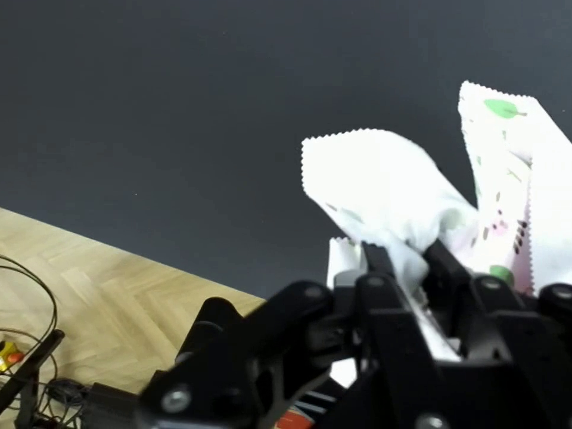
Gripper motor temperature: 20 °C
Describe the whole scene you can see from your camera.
A black gripper is holding a crumpled white cloth with zigzag-cut edges and a printed pattern that includes green leaves. Behind it is a dark, flat surface, and past its edge is a light wooden floor with a herringbone pattern. Black cables and a small red and yellow object are at the lower left.

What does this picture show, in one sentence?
It shows a black gripper grasping a white patterned cloth over a dark surface, with a wooden floor visible at the lower left.

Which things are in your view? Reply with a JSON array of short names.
["black gripper", "white patterned cloth", "dark flat surface", "light wooden floor", "black cables", "small red and yellow object"]

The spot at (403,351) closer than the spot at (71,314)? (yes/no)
yes

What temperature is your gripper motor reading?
My gripper motor is reading 20 °C.

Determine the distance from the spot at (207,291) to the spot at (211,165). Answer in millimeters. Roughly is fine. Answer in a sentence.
Measured point to point, the spot at (207,291) and the spot at (211,165) are 1155 millimeters apart.

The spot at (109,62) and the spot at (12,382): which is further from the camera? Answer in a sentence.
As for the spot at (109,62) and the spot at (12,382), the farther away is the spot at (12,382).

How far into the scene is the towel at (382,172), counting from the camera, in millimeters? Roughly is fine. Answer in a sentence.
Seen from the camera, the towel at (382,172) lies at a depth of 167 millimeters.

